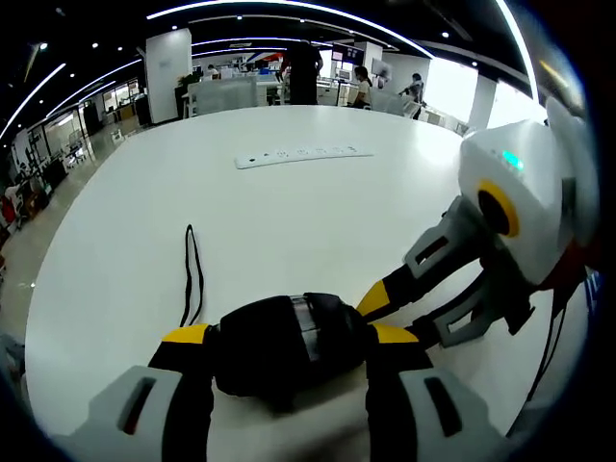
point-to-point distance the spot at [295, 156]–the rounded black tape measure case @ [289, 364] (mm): 367
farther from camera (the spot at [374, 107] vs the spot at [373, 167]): spot at [374, 107]
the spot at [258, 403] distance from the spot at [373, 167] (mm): 410
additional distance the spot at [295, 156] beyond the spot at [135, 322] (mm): 243
